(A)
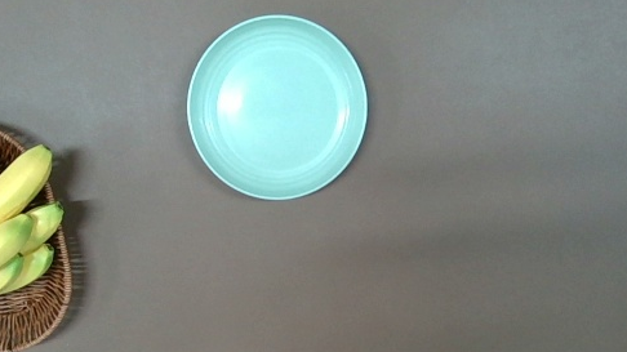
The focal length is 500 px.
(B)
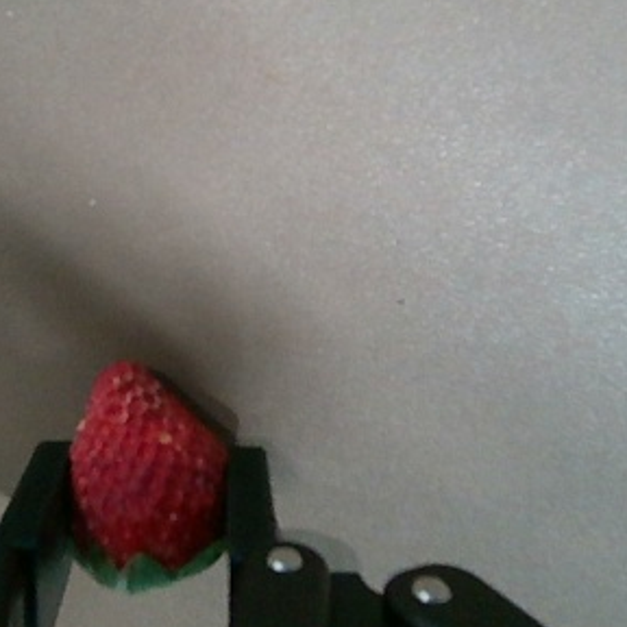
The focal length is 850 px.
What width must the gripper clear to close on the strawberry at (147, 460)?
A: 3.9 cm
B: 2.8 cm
B: 2.8 cm
